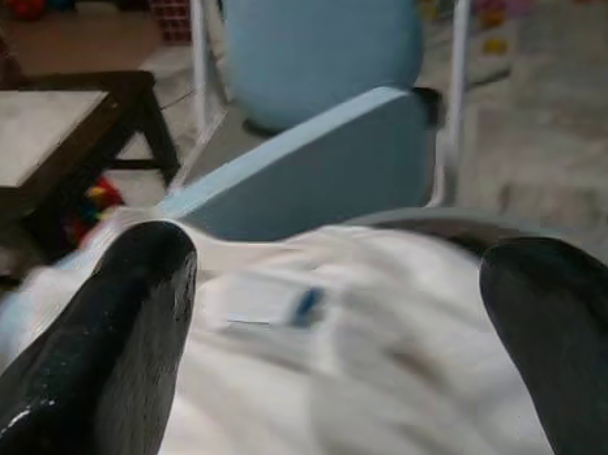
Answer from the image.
> What is the distance between the spot at pixel (270, 154) and the white garment at (350, 399), measured point to point? Roughly is fine.
The real-world distance between the spot at pixel (270, 154) and the white garment at (350, 399) is approximately 27 cm.
> what is distance between the spot at pixel (449, 321) and the spot at pixel (213, 369)
Roughly is fine.
Measured point to point, the spot at pixel (449, 321) and the spot at pixel (213, 369) are 9 cm apart.
> How far is the spot at pixel (325, 370) away from the spot at pixel (22, 115)? Roughly is fine.
In the real scene, the spot at pixel (325, 370) and the spot at pixel (22, 115) are separated by 94 cm, point to point.
> Which is nearest the camera out of the spot at pixel (449, 321) and the white garment at (350, 399)?
Between the spot at pixel (449, 321) and the white garment at (350, 399), the lens is nearest to the white garment at (350, 399).
> Is the spot at pixel (59, 133) in excess of 150 cm from the lens? Write 1 for yes and 0 for no.
0
> Which one's nearer, the spot at pixel (213, 369) or the spot at pixel (269, 168)?
When the spot at pixel (213, 369) and the spot at pixel (269, 168) are compared by distance to the camera, the closer is the spot at pixel (213, 369).
> What's the camera depth reading for the spot at pixel (22, 115)? Roughly is fine.
Measured from the camera, the spot at pixel (22, 115) is 93 cm away.
